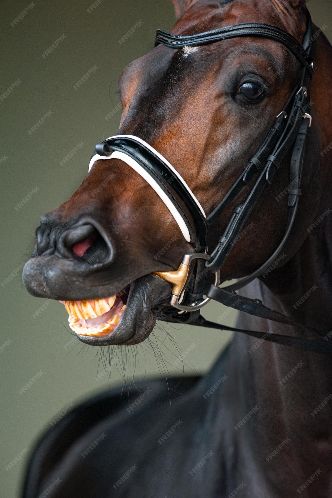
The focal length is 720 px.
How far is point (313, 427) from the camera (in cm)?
115.4
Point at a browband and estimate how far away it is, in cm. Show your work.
Location: (238, 32)
Opposite edges: (157, 32), (302, 47)
Size in the image = √((302 - 157)² + (47 - 32)²) = 146 px
Physical size ≈ 20.7 cm
Distance from the camera = focal length × physical size / size in the image = 720 × 20.7 / 146 = 102.1 cm
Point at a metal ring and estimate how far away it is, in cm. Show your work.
Location: (195, 303)
Opposite edges: (180, 309), (220, 271)
Size in the image = √((220 - 180)² + (309 - 271)²) = 55 px
Physical size ≈ 7.7 cm
Distance from the camera = focal length × physical size / size in the image = 720 × 7.7 / 55 = 100.8 cm
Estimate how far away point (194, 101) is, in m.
0.989
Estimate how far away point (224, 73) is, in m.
0.998
